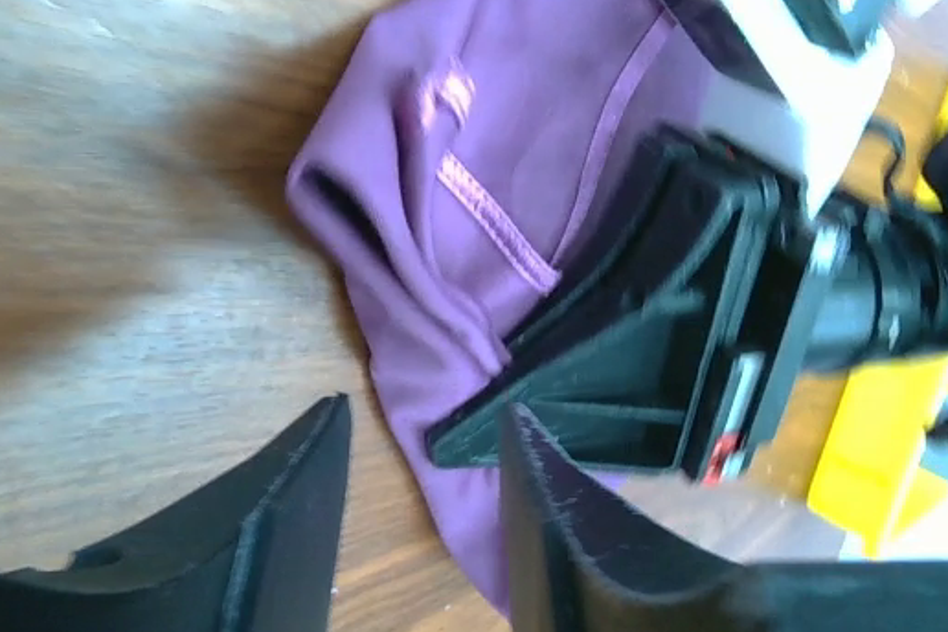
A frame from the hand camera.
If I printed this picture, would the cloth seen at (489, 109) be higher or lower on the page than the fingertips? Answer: higher
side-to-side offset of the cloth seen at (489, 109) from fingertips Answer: right: 1.7 centimetres
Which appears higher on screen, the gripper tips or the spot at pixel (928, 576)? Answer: the gripper tips
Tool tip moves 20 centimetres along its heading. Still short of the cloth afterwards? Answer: no
